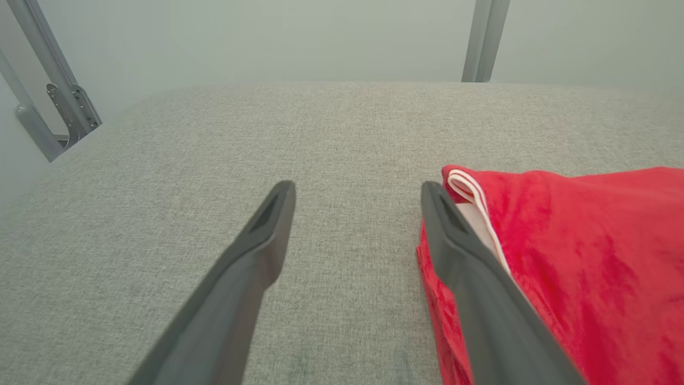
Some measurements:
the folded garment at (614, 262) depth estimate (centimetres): 14.8
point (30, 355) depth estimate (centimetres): 16.7
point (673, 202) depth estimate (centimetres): 15.9
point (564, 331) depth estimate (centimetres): 13.9
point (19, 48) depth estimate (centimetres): 69.2
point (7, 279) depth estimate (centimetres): 20.3
